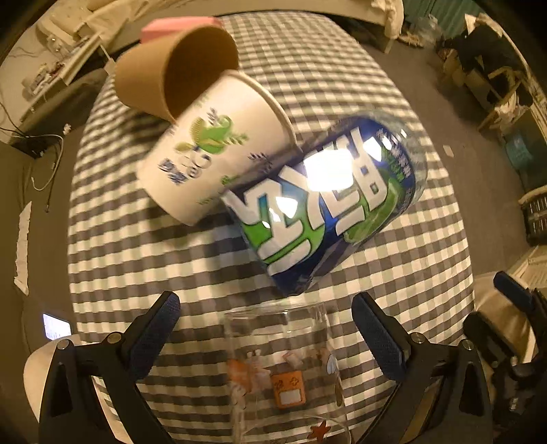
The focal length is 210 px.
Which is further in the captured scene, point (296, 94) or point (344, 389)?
point (296, 94)

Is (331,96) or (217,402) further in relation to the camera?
(331,96)

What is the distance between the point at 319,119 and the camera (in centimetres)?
16.1

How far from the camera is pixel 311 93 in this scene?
16.8 cm

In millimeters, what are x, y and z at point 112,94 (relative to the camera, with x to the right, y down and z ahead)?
(-204, -185, 176)

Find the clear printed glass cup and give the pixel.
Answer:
(285, 368)

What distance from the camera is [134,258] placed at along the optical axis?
13.9 cm

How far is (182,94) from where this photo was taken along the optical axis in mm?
146

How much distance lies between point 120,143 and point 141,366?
0.652 feet

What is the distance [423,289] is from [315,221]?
0.435ft

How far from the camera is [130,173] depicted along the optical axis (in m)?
0.152

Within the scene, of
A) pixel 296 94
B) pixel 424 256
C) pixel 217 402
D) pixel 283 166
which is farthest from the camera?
pixel 296 94

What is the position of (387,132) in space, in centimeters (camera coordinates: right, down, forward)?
(6.1, -5.1, 8.4)

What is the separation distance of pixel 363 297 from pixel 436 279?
0.337 ft

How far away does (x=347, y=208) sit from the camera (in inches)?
3.18

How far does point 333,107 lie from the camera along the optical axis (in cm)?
16.4

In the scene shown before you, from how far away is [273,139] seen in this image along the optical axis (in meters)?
0.102

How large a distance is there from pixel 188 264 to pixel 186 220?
39 mm
